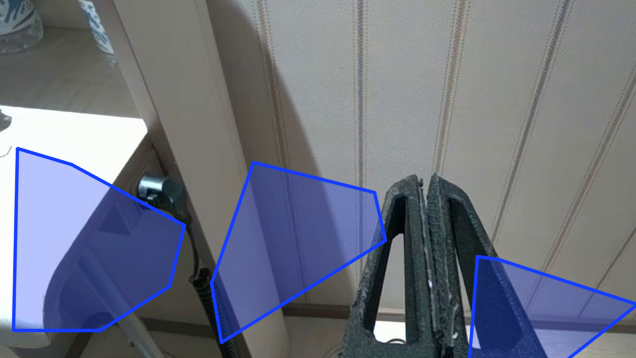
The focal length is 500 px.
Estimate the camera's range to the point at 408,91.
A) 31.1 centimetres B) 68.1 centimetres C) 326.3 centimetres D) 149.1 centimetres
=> B) 68.1 centimetres
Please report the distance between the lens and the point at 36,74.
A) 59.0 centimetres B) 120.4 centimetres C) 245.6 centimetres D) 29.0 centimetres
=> A) 59.0 centimetres
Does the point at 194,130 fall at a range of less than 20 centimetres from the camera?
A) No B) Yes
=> A) No
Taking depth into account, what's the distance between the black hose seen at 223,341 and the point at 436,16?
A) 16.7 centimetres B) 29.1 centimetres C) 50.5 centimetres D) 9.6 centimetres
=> C) 50.5 centimetres
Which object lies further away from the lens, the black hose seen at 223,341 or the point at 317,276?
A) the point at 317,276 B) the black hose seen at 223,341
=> A) the point at 317,276
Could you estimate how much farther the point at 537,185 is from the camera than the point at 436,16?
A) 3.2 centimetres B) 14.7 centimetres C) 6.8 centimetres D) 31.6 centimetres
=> B) 14.7 centimetres
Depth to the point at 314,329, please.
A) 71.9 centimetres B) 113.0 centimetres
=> B) 113.0 centimetres
